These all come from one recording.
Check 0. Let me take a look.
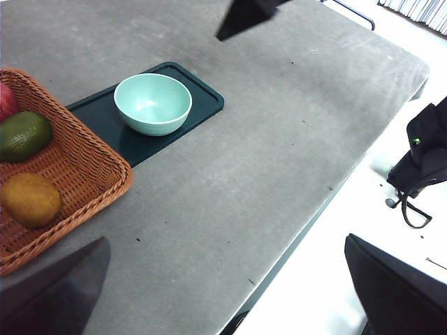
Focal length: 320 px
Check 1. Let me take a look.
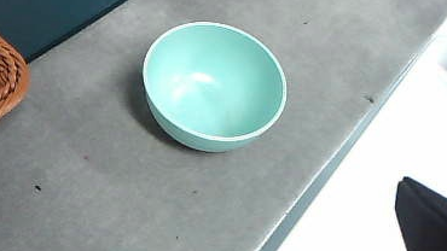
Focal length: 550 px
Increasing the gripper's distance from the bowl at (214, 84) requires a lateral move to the left.
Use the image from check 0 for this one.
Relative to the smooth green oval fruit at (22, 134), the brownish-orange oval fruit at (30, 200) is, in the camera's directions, 4.1 cm right, 8.0 cm down and 4.9 cm back.
